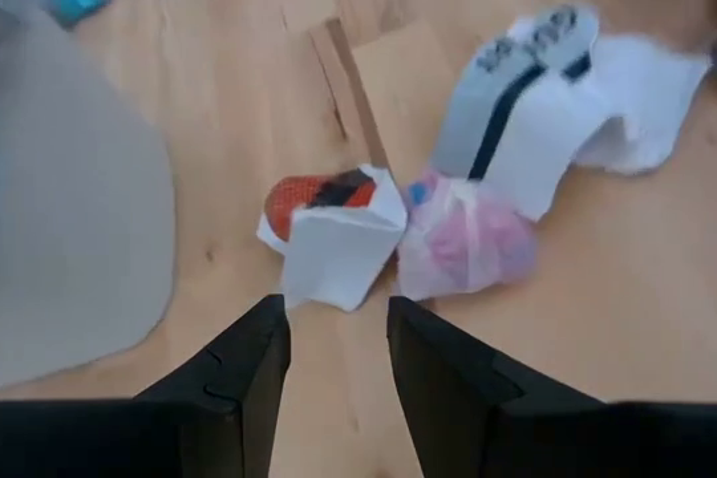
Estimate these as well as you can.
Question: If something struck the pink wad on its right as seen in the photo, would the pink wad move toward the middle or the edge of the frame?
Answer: the middle

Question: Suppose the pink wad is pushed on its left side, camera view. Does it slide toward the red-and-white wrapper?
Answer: no

